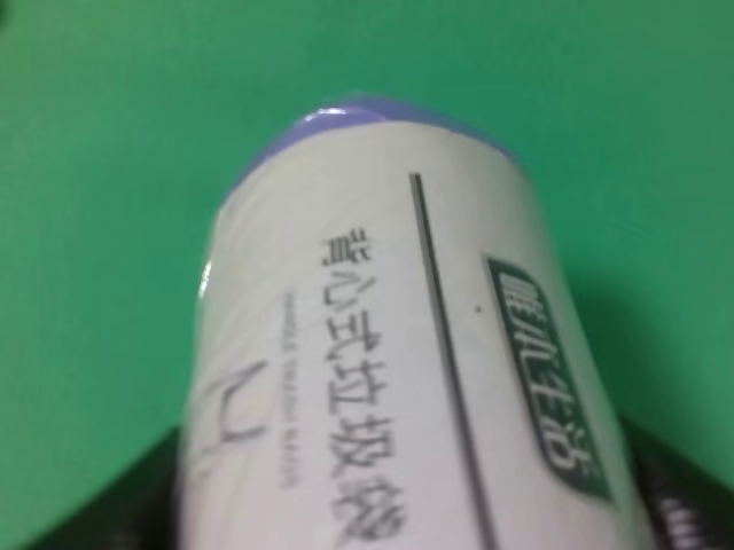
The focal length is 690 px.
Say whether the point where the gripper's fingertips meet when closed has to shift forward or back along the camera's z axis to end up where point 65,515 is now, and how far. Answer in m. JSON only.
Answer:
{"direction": "back", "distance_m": 0.025}

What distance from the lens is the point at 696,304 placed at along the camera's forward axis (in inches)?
6.99

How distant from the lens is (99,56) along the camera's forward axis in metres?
0.208

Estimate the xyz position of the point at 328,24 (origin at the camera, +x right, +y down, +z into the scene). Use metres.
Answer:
(-0.011, -0.076, 0.205)

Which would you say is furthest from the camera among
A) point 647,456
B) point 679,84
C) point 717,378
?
point 679,84

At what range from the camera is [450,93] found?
197 millimetres

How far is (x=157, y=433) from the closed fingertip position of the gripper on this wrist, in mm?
82

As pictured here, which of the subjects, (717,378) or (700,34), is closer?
(717,378)

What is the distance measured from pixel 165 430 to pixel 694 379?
0.133 m

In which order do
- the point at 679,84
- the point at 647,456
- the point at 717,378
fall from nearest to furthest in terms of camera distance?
the point at 647,456 < the point at 717,378 < the point at 679,84

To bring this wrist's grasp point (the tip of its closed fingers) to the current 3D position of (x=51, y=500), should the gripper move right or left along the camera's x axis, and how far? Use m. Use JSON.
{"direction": "left", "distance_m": 0.047}

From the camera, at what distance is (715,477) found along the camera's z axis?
9.8 cm

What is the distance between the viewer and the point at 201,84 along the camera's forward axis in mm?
203

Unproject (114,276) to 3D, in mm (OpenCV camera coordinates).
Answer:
(-68, -1, 190)

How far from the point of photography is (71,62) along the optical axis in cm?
20.8

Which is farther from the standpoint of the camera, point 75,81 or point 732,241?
point 75,81

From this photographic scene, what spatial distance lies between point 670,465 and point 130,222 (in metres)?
0.148

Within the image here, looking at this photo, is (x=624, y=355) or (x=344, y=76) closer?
(x=624, y=355)

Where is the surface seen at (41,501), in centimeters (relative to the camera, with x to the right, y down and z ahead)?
(-4.3, 2.9, 9.3)

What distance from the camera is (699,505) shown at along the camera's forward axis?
10.2cm

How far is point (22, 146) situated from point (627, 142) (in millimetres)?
171

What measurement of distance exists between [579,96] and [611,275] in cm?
5.2

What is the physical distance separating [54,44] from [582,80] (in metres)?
0.156

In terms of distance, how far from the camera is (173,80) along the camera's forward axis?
204mm

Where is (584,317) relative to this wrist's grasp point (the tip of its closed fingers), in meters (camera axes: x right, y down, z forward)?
(0.052, -0.021, 0.059)

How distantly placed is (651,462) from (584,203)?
0.089 meters

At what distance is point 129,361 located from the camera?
0.183 meters
